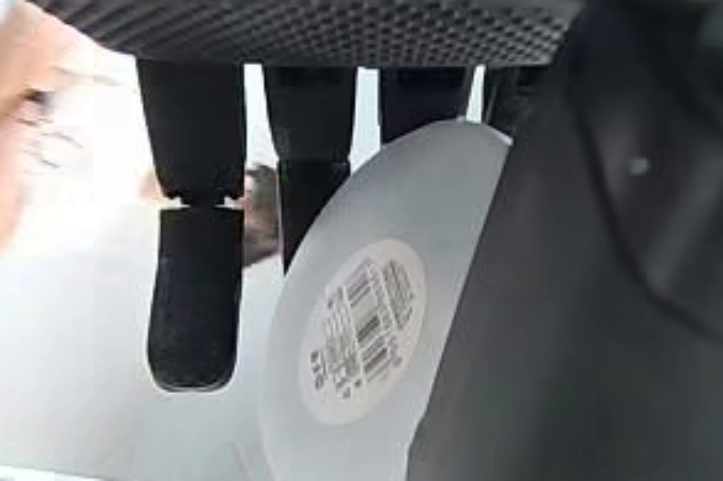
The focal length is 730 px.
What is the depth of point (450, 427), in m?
0.07
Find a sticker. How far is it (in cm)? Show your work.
Position in the image: (368, 321)
Opposite edges: (340, 421), (385, 240)
Span in the image = √((385 - 340)² + (421 - 240)²) = 187 px
Real span ≈ 3.1 cm
Distance from the camera = focal length · real span / span in the image = 730 · 3.1 / 187 = 12.1 cm
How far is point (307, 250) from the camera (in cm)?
14.2
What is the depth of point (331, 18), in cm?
8.1
